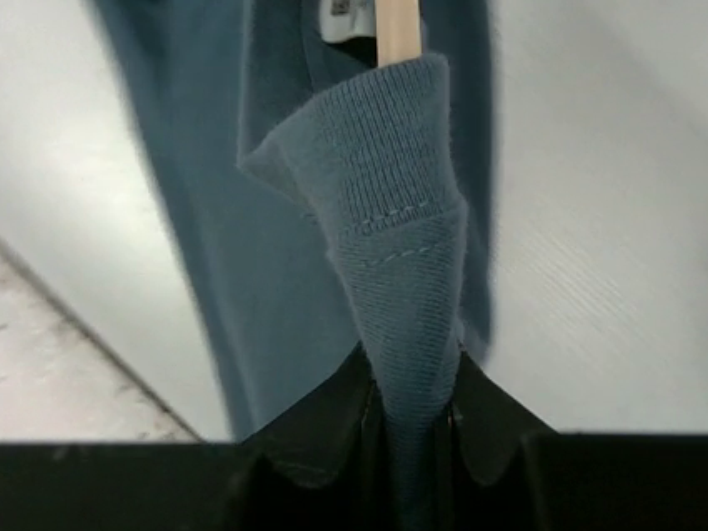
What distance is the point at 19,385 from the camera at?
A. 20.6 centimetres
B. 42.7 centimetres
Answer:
B
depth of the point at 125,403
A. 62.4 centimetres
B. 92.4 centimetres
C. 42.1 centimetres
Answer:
C
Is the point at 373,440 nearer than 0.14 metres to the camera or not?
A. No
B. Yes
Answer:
B
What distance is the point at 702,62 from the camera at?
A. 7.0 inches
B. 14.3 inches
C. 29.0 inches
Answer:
B
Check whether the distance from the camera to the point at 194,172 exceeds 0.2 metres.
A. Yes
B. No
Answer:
A
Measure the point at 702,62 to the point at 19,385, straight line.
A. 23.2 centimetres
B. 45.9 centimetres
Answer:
B
